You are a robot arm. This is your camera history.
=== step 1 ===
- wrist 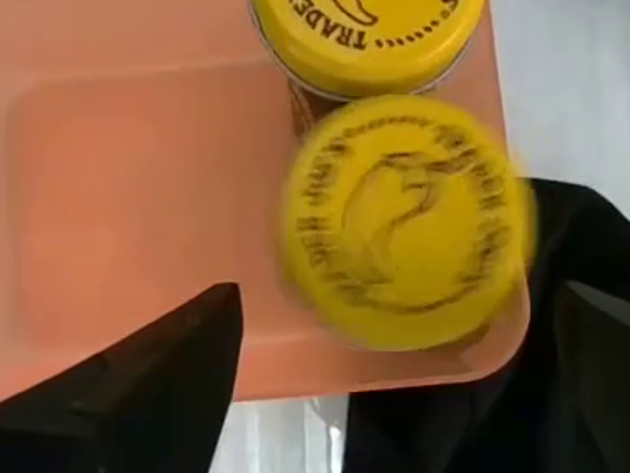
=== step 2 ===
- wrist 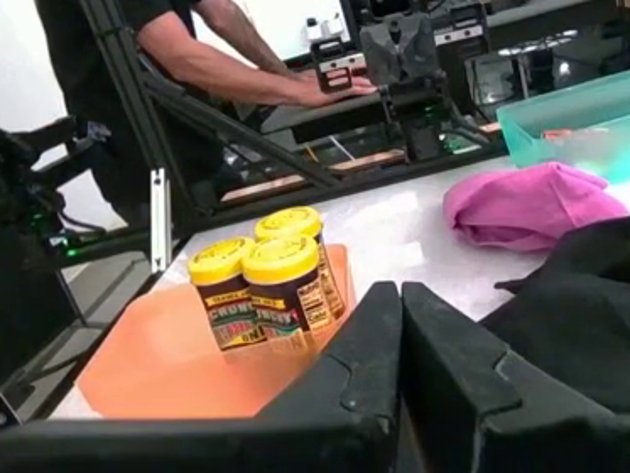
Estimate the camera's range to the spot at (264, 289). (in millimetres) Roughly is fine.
Maybe 345 mm.
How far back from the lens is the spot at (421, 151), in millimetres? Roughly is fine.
The camera is 743 mm from the spot at (421, 151).
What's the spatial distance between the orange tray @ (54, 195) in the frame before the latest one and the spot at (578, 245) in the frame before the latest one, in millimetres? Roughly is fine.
Best guess: 196 mm.
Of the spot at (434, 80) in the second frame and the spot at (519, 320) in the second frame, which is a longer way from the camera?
The spot at (434, 80) in the second frame, it's more distant.
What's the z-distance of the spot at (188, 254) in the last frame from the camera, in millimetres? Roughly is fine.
Somewhere near 757 mm.
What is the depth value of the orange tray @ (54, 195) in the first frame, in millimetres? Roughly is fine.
221 mm.
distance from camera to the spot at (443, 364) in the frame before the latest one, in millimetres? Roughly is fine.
Its depth is about 157 mm.
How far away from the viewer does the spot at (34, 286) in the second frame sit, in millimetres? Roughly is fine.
The depth is 2651 mm.
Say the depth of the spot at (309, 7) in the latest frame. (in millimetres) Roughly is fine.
The depth is 2988 mm.
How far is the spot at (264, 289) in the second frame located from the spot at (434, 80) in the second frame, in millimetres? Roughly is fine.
Looks like 448 mm.
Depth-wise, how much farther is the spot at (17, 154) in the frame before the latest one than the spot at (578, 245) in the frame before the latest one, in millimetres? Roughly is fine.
I'd say 44 mm.
